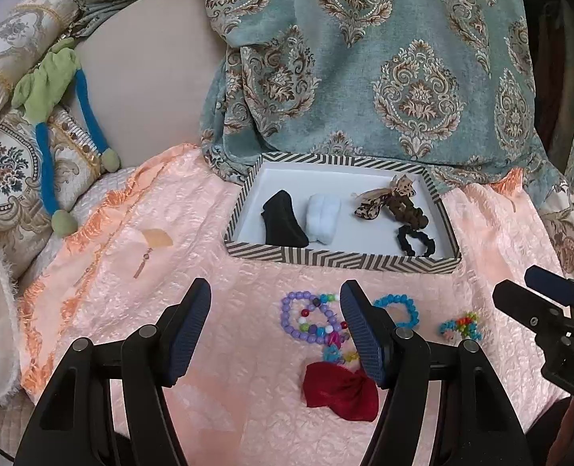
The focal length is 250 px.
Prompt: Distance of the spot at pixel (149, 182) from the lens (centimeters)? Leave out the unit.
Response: 47.7

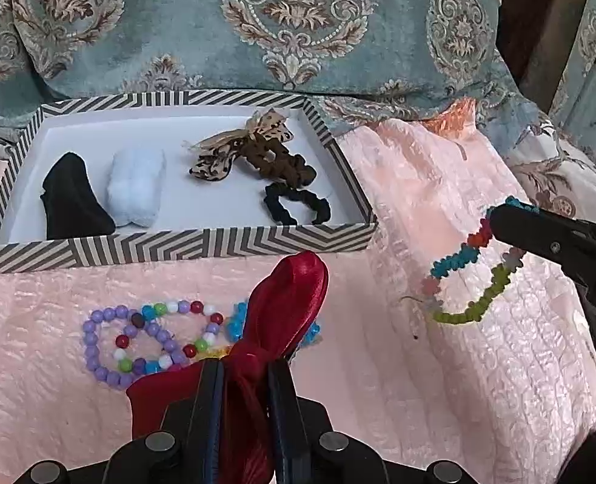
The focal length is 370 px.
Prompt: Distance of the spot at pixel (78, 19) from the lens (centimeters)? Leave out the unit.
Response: 35.5

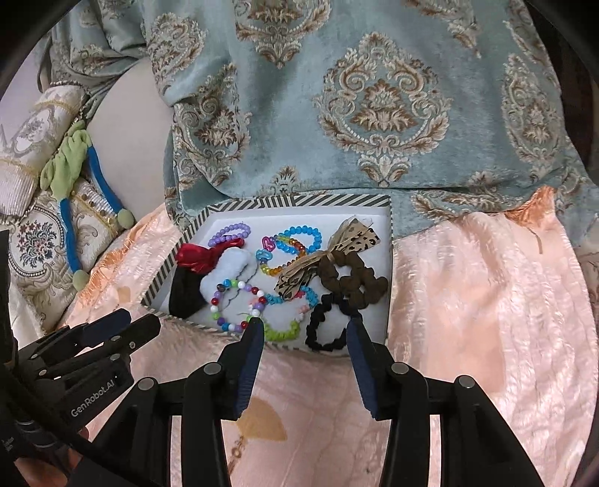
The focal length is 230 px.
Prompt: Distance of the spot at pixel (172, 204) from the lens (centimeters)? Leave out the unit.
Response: 44.4

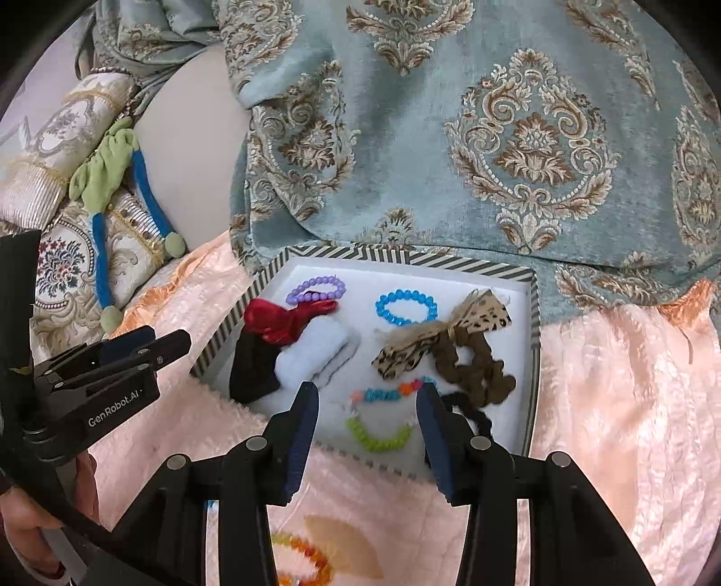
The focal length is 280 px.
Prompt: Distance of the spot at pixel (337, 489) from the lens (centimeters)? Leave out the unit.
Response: 19.0

